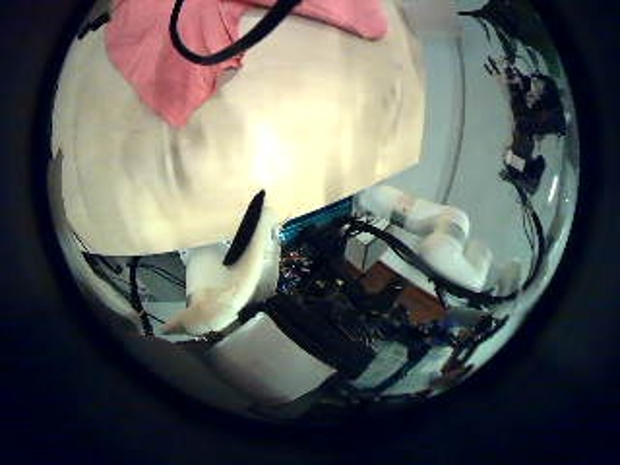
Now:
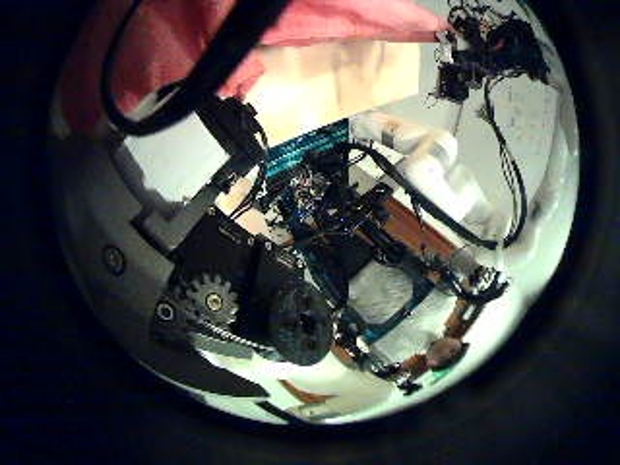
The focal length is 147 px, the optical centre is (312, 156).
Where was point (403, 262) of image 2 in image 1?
[399, 333]
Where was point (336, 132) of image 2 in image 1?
[337, 206]
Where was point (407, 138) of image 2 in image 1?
[421, 218]
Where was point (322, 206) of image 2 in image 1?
[310, 279]
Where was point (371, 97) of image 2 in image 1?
[380, 170]
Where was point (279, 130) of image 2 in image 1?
[279, 208]
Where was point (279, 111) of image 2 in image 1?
[283, 184]
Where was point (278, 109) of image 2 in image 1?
[281, 182]
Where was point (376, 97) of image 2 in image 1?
[385, 169]
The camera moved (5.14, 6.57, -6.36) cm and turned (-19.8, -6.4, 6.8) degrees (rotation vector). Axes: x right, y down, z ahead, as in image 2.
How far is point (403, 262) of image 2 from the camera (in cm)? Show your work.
Same point in image 1: (399, 333)
Lens distortion: too large to triangulate
Depth by eye ~ 47.4 cm
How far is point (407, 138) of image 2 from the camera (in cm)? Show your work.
Same point in image 1: (421, 218)
Lens distortion: too large to triangulate
Depth by eye ~ 33.8 cm
